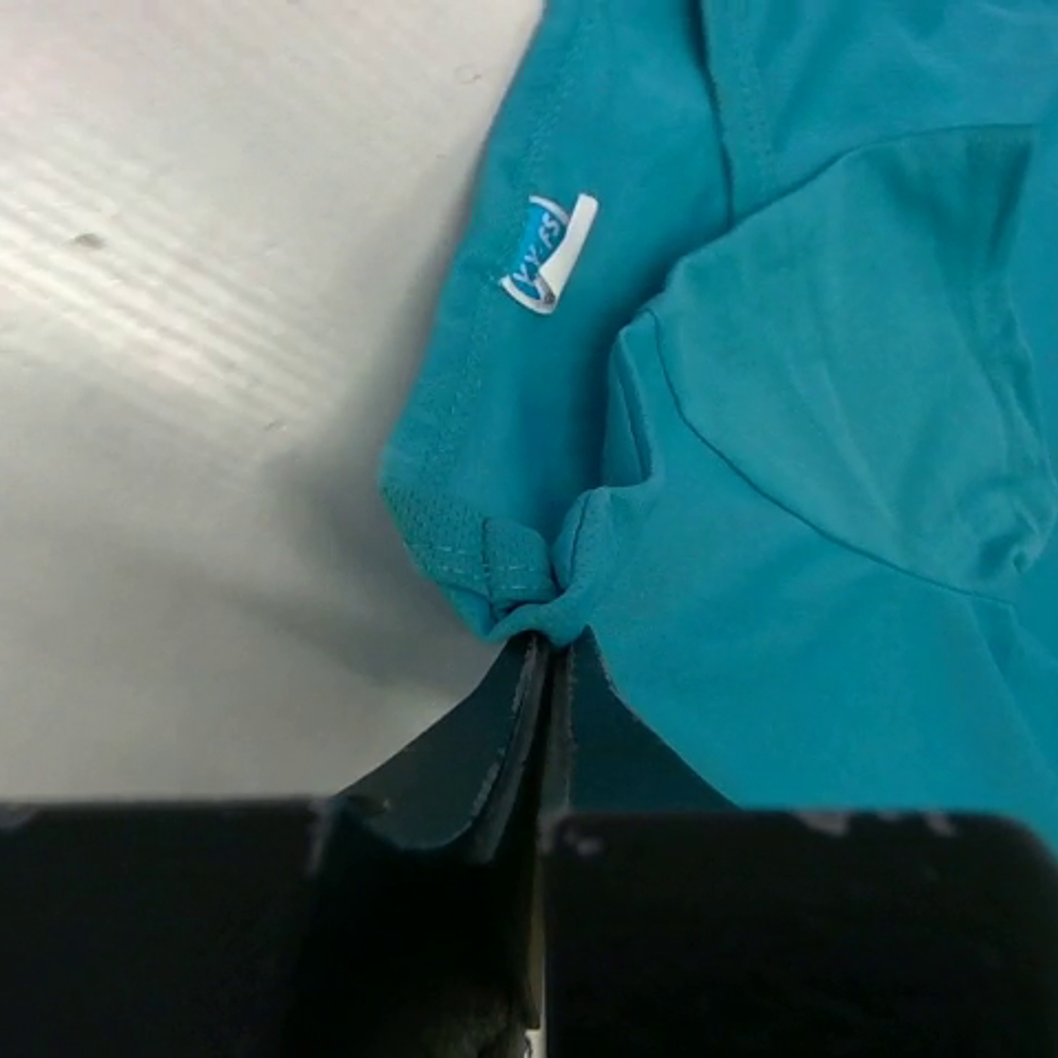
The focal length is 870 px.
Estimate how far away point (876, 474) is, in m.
0.257
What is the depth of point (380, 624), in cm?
19.3
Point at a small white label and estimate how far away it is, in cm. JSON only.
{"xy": [549, 254], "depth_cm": 19.6}
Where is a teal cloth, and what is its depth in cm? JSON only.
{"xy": [884, 441], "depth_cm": 25.8}
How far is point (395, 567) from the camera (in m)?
0.193
